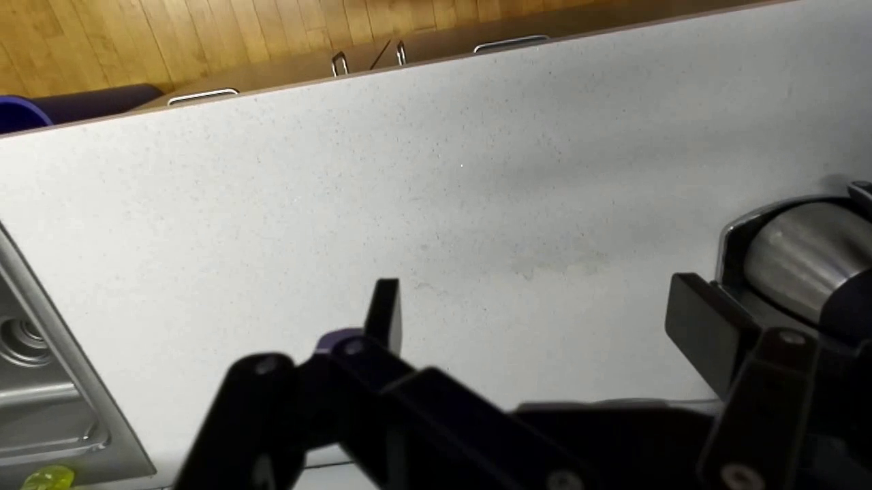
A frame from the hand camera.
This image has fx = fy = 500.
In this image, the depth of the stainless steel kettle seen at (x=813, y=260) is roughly 0.58 m.
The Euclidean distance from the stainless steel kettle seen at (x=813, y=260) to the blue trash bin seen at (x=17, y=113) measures 1.37 m.
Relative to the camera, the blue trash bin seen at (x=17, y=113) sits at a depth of 0.99 m.
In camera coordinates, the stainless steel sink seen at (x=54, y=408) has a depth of 0.90 m.
